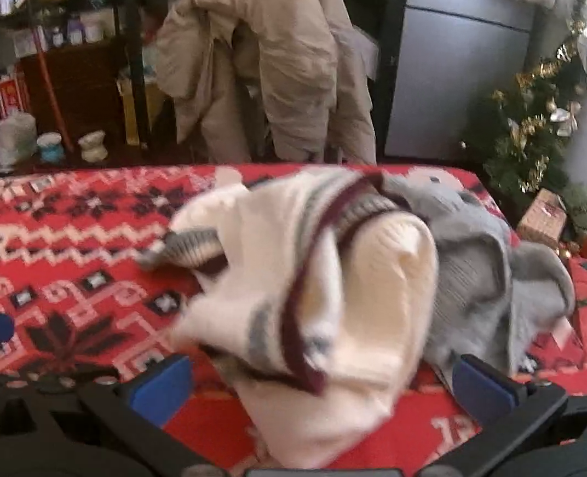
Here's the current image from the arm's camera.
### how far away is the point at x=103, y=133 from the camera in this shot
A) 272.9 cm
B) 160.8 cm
B)

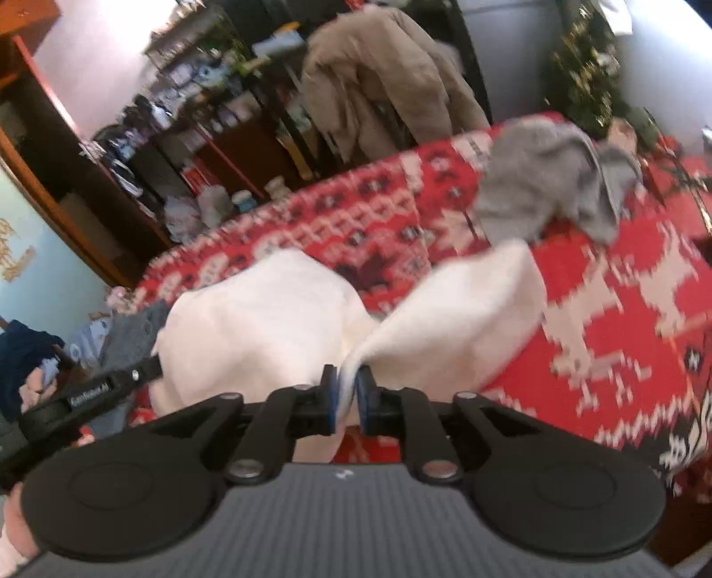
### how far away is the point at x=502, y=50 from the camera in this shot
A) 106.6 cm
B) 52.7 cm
A)

